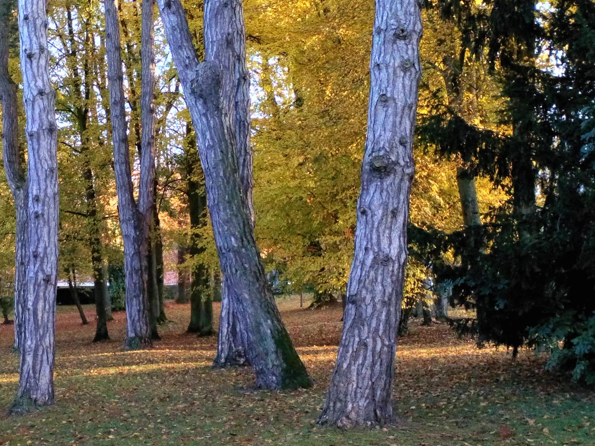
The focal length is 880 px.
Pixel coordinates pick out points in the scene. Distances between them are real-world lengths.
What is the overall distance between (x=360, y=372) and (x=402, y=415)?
38.3 inches

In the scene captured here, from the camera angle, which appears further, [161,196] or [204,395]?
[161,196]

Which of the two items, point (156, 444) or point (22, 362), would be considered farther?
point (22, 362)

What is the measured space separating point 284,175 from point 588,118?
8.11 meters

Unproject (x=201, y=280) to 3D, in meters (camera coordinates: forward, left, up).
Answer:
(22.58, 2.48, -1.48)

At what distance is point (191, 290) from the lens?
22.8 m

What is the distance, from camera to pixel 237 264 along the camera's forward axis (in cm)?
1131

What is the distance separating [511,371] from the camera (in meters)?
12.6

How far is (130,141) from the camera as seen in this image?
837 inches

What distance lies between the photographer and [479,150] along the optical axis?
1126 centimetres

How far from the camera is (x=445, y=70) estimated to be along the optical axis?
572 inches

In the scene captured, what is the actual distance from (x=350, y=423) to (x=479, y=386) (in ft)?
10.4

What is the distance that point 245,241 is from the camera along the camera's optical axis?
11.3 m

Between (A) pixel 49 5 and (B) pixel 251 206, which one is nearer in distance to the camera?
(B) pixel 251 206

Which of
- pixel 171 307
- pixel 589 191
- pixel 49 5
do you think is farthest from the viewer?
pixel 171 307

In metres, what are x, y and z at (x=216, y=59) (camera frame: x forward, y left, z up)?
(11.83, 1.10, 2.22)

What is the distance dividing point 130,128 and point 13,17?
4.14m

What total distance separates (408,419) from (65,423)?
367 cm

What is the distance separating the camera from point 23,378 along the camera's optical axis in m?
10.4

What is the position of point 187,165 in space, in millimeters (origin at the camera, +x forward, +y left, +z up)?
(22749, 2871, 1491)

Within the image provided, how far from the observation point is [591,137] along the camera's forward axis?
393 inches

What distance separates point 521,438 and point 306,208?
1023 centimetres

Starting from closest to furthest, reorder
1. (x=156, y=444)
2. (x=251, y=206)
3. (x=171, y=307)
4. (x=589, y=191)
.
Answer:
1. (x=156, y=444)
2. (x=589, y=191)
3. (x=251, y=206)
4. (x=171, y=307)
